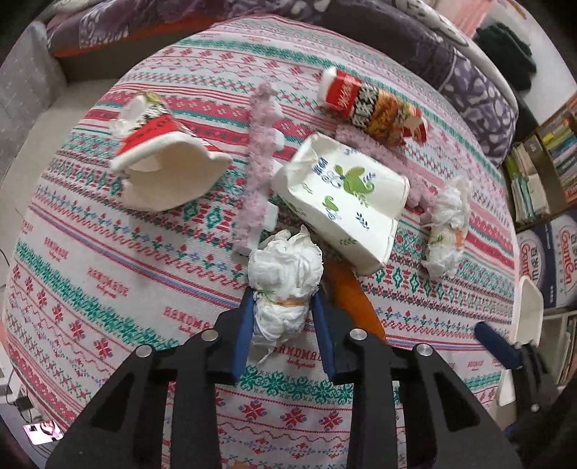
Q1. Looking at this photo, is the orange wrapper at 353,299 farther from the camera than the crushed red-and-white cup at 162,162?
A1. Yep.

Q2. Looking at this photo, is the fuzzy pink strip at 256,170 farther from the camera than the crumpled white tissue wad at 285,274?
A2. Yep.

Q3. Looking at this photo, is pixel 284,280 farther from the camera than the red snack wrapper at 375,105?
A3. Nope.

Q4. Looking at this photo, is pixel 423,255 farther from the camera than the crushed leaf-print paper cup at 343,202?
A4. Yep.

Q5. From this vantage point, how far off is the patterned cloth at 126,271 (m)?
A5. Approx. 0.120 m.

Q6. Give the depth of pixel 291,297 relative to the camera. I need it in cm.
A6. Approx. 10.7 cm.

